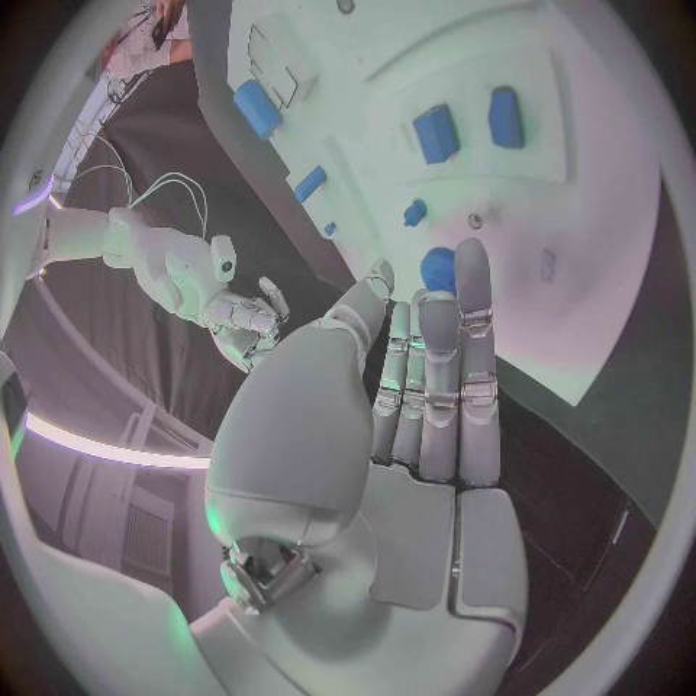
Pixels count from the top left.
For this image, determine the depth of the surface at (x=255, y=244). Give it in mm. Approximately 1008 millimeters.
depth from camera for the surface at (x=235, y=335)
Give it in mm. Approximately 284 millimeters.
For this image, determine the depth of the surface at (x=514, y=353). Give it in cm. Approximately 16.6 centimeters.
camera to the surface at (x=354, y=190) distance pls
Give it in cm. Approximately 18.9 centimeters.
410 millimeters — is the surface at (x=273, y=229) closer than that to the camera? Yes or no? No.
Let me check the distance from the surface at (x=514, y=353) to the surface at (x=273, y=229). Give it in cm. Approximately 119.9 centimeters.
